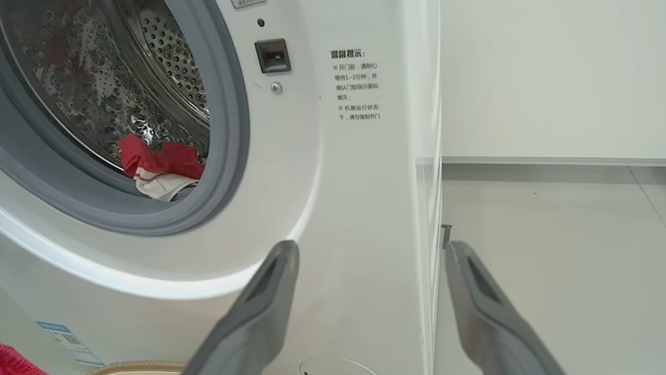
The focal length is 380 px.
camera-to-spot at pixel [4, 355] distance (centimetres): 23
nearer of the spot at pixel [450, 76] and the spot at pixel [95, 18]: spot at pixel [95, 18]
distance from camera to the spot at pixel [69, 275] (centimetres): 41
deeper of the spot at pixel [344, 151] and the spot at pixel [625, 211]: spot at pixel [625, 211]
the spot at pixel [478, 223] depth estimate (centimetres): 74
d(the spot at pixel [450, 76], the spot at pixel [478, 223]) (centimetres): 30
